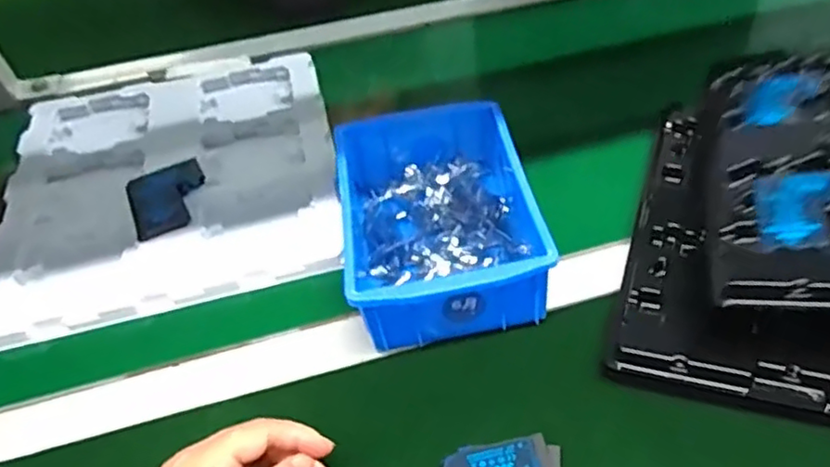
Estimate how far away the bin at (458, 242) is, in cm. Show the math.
Edges: (421, 108), (464, 337)
Physical span ≈ 17.0 cm
Span in pixels = √((464 - 421)² + (337 - 108)²) = 233 px
Focal length ≈ 640 px
Distance = focal length × physical span / span in pixels = 640 × 17.0 / 233 = 46.7 cm
